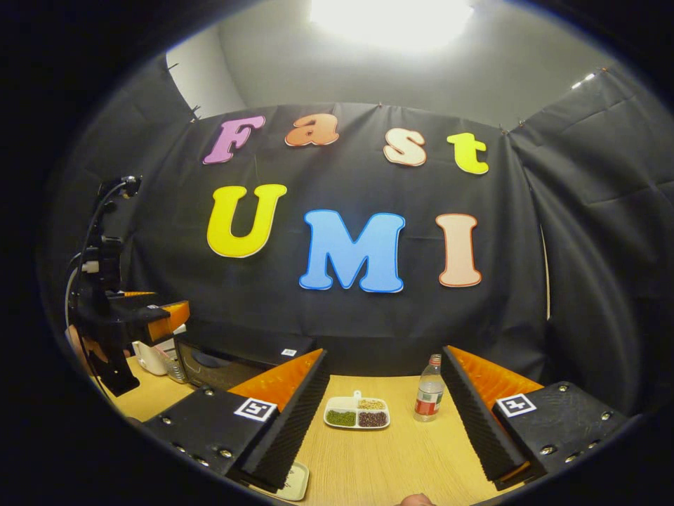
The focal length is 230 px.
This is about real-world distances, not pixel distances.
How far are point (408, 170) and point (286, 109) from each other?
831mm

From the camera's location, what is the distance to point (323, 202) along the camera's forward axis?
81.0cm

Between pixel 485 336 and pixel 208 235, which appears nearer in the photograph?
pixel 485 336

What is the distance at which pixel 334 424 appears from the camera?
1.216ft

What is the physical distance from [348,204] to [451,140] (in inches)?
26.63

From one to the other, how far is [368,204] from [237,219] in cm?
50.8

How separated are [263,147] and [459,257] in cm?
101.1

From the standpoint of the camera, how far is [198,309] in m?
0.759

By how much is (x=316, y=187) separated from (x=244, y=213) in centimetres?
30.4

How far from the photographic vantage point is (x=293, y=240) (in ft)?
2.554

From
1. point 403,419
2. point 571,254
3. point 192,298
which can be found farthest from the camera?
point 192,298

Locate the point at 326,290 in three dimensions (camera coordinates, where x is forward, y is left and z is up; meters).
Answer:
(0.726, 0.035, -0.138)

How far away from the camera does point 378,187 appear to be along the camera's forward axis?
81.5 centimetres

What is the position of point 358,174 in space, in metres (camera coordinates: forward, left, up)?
(0.839, -0.074, 0.349)

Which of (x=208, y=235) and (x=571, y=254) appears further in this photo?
(x=208, y=235)

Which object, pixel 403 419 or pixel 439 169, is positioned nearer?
pixel 403 419

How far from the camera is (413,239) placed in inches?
29.32

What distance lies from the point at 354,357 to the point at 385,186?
705mm

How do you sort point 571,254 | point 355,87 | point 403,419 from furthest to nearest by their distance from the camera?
point 355,87 → point 571,254 → point 403,419

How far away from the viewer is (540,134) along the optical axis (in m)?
0.608

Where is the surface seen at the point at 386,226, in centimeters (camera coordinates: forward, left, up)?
(75.7, -16.8, 10.3)

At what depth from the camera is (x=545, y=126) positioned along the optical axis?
0.558 meters

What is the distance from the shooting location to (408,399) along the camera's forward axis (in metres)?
0.482
